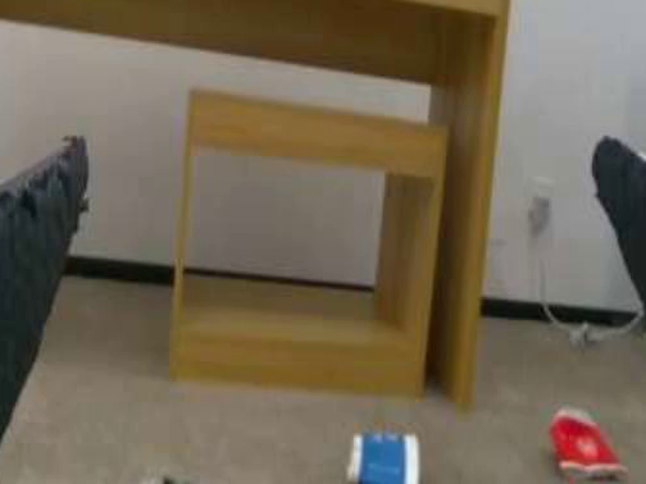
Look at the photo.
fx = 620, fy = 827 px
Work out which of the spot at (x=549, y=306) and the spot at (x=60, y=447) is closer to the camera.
spot at (x=60, y=447)

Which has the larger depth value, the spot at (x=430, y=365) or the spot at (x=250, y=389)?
spot at (x=430, y=365)

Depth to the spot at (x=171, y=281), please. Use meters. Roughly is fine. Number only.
1.9

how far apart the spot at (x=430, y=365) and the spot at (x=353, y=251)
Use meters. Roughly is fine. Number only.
0.5

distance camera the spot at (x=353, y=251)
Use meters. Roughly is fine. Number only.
2.0

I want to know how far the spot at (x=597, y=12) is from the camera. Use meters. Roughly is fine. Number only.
2.0

